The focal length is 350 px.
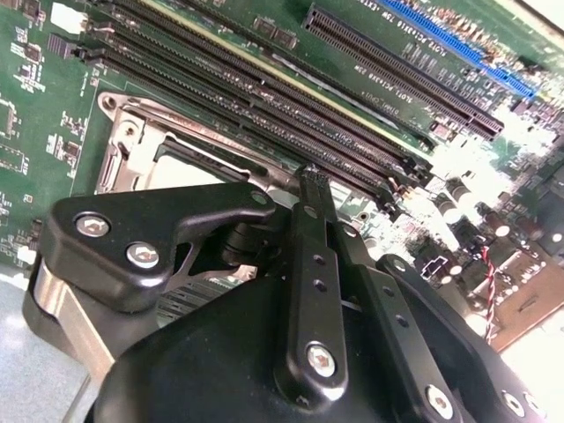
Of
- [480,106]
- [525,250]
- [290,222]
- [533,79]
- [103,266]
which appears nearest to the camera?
[103,266]

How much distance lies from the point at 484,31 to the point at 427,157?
4.6 centimetres

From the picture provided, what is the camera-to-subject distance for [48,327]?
7.9 centimetres

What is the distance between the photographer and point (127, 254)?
0.236 ft

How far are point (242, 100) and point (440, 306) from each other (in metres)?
0.104

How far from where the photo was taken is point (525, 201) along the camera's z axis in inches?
6.54

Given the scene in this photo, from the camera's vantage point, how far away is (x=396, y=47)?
13.3cm

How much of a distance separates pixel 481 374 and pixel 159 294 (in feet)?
0.261

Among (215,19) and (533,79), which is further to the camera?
(215,19)

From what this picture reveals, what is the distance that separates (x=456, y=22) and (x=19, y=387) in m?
0.223

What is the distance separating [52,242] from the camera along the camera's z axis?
6.9 centimetres

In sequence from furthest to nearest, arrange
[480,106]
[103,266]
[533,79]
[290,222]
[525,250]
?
[525,250]
[480,106]
[290,222]
[533,79]
[103,266]

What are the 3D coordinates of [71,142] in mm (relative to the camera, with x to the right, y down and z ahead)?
(-95, -30, 157)

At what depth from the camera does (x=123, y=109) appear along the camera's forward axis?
0.144 m

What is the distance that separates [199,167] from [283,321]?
0.097 metres

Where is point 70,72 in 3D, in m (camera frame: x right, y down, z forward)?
(-0.086, -0.056, 0.141)

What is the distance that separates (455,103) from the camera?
0.438 feet

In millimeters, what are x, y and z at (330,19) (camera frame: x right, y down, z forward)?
(17, -65, 119)

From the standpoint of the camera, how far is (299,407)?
6.1 cm

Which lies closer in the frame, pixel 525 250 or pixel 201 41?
pixel 201 41

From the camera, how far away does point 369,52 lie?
0.413 ft

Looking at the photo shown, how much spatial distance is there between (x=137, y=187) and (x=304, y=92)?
8.6cm

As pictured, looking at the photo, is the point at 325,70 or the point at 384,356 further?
the point at 325,70
